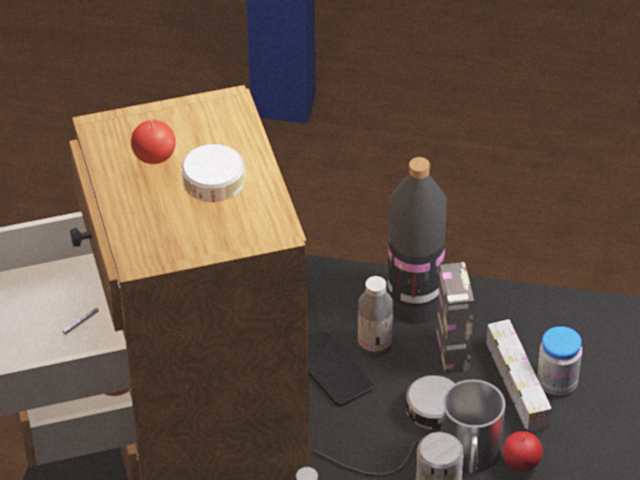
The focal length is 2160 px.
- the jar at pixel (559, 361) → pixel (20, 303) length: 0.82 m
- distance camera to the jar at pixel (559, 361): 3.29 m
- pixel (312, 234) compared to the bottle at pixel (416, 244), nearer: The bottle at pixel (416, 244)
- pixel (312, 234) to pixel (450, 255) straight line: 0.31 m
